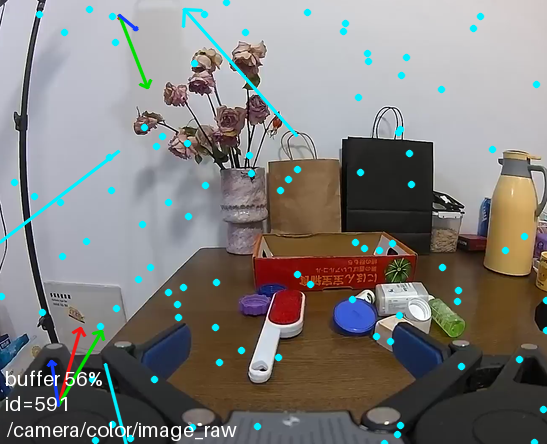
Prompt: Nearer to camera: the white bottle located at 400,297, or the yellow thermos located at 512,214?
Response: The white bottle, by the look of it.

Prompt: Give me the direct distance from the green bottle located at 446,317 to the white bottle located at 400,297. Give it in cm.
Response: It comes to 8.4 centimetres.

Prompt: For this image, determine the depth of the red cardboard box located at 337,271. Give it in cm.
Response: 59.0 centimetres.

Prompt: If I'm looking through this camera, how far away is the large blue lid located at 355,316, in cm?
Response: The depth is 43.5 centimetres.

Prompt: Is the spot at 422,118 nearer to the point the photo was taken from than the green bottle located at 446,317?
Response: no

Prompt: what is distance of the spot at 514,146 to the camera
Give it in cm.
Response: Its depth is about 86.4 centimetres.

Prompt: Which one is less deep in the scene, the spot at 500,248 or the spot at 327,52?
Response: Going with the spot at 500,248.

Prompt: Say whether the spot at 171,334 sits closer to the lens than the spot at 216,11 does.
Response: yes

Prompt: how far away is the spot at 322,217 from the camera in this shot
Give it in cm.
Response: Estimated at 87.2 centimetres.

